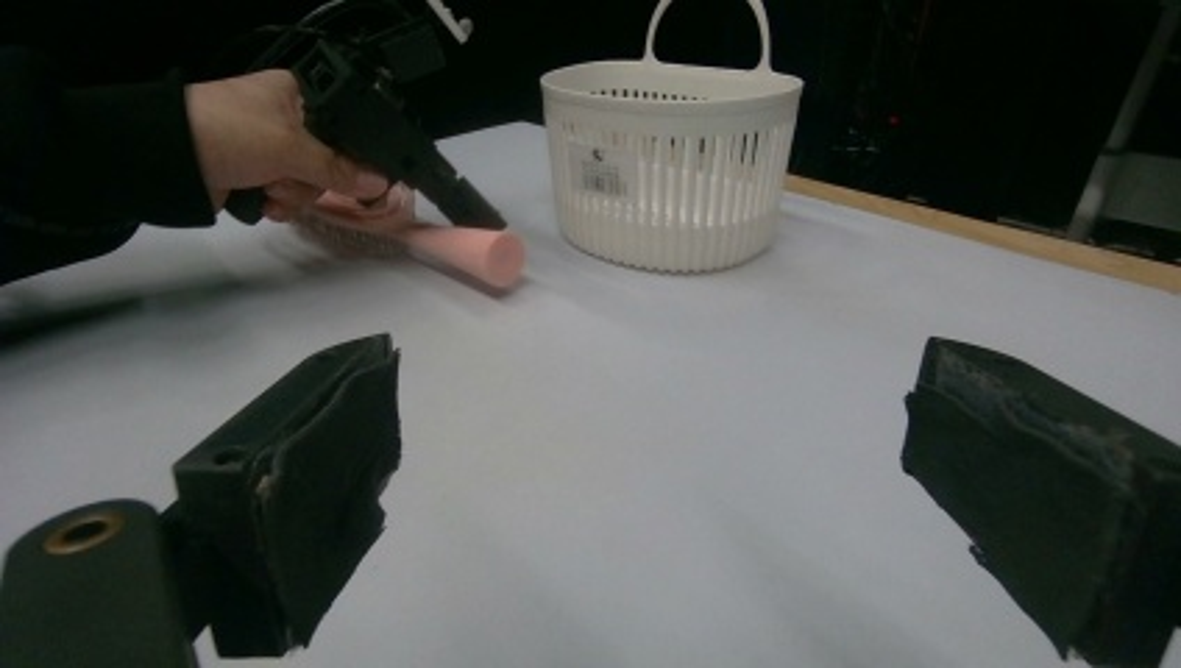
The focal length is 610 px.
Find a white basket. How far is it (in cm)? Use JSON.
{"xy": [669, 132], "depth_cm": 31.4}
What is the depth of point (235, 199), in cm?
33.1
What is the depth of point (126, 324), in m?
0.335
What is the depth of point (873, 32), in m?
1.877
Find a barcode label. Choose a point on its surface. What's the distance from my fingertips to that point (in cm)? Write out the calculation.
Where the fingertips would meet: pixel (637, 368), depth ~ 11.2 cm
Barcode label: pixel (605, 168), depth ~ 34.1 cm
Forward = object depth - fingertip depth = 34.1 - 11.2 = 22.9 cm
Right of the fingertips ~ 0.0 cm
Down from the fingertips ~ -9.9 cm
Total distance = sqrt(forward**2 + right**2 + down**2) = sqrt(22.9**2 + 0.0**2 + (-9.9)**2) = 24.9 cm
